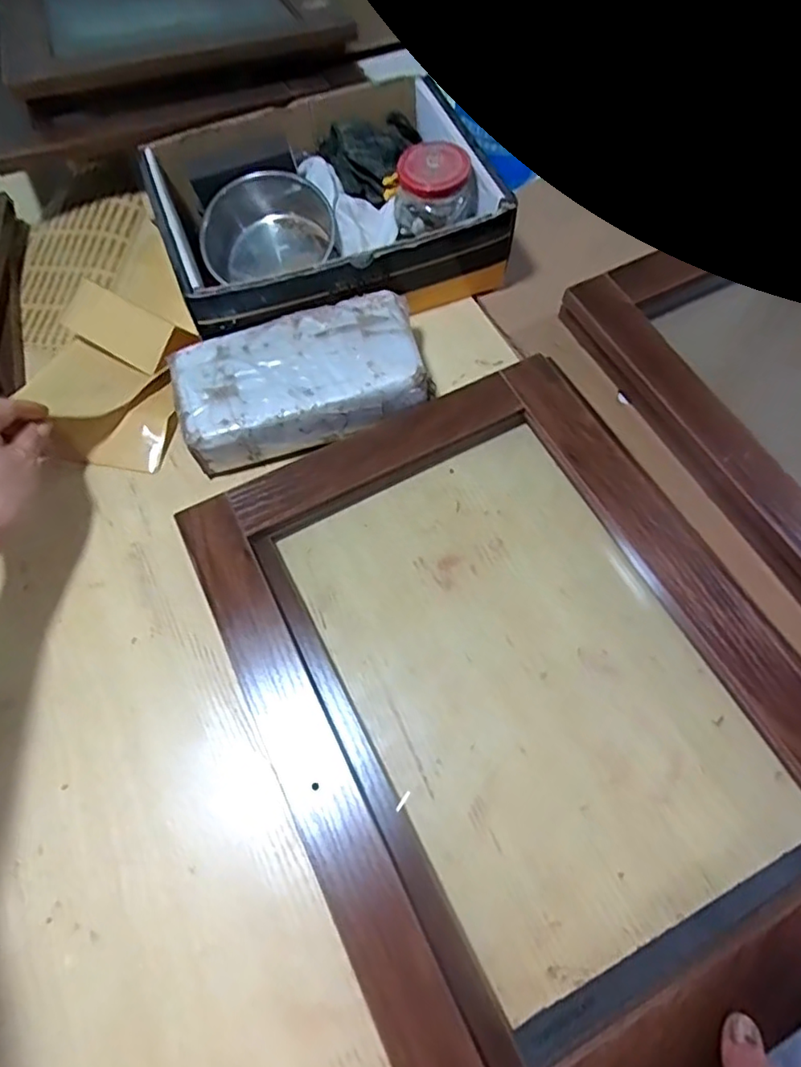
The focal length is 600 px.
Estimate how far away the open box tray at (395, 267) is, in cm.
56.6
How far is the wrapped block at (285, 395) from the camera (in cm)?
51.6
